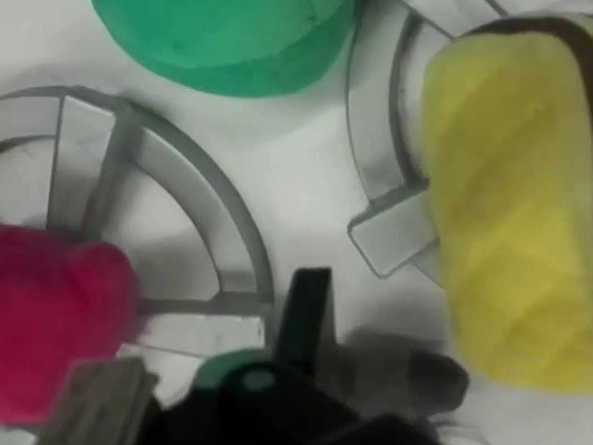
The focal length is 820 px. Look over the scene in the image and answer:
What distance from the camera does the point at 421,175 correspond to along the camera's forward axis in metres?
0.24

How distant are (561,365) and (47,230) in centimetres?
17.3

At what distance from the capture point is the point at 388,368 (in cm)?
24.7

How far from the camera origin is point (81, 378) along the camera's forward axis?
11.7 centimetres

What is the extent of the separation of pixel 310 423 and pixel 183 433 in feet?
0.07

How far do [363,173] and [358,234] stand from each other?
0.02m

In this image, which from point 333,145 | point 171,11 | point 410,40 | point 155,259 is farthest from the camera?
point 155,259

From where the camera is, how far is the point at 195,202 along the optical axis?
0.864 feet

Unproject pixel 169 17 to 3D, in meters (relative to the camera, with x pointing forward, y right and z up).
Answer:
(0.193, -0.028, 0.047)

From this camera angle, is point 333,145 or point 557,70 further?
point 333,145

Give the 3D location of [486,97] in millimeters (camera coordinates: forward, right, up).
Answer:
(165, 39, 26)

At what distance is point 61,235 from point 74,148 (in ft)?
0.09

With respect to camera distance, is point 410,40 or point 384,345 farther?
point 384,345

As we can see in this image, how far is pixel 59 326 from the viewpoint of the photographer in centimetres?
24.7

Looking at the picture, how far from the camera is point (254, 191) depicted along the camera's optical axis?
10.39 inches

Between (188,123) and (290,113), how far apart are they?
3.3 cm

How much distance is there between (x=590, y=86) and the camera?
0.16 metres

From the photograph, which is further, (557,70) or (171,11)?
(171,11)

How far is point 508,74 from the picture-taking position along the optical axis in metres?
0.16

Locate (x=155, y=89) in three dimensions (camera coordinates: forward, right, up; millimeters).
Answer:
(263, -43, 41)

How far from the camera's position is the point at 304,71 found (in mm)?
215

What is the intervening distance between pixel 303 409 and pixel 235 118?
0.529 feet

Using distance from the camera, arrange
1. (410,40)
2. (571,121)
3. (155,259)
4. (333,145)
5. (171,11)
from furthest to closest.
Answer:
1. (155,259)
2. (333,145)
3. (410,40)
4. (171,11)
5. (571,121)
